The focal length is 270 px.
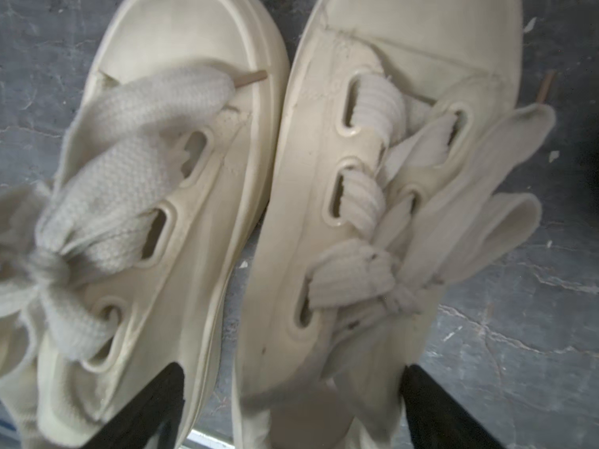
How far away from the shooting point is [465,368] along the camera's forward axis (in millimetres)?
169

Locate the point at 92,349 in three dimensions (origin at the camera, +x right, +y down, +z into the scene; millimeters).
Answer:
(-66, 37, 85)

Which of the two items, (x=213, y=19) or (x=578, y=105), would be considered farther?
(x=578, y=105)

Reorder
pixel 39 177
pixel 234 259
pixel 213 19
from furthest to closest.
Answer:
pixel 39 177 → pixel 234 259 → pixel 213 19

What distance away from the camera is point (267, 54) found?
109 mm

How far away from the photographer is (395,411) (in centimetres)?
9.1

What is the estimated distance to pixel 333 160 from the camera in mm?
90

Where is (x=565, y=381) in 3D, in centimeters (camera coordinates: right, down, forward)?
(16.2, 8.9, 16.4)

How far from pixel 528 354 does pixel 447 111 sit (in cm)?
15.9

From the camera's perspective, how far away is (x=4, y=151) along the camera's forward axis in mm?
172

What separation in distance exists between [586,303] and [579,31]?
13.4cm

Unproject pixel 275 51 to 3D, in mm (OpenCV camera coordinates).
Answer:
(-11, -70, 116)

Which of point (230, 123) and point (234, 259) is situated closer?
point (230, 123)

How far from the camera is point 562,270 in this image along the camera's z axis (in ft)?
0.50

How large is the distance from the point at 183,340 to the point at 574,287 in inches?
8.30

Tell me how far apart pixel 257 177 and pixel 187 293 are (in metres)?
0.05

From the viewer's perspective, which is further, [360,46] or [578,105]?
[578,105]

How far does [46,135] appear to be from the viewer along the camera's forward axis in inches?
6.57

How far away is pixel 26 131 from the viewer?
16.8 cm

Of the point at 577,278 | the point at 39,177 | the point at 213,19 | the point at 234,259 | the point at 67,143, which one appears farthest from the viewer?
the point at 39,177

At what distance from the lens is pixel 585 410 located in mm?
167

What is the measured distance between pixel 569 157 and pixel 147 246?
20.7 centimetres

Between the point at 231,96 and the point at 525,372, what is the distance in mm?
220
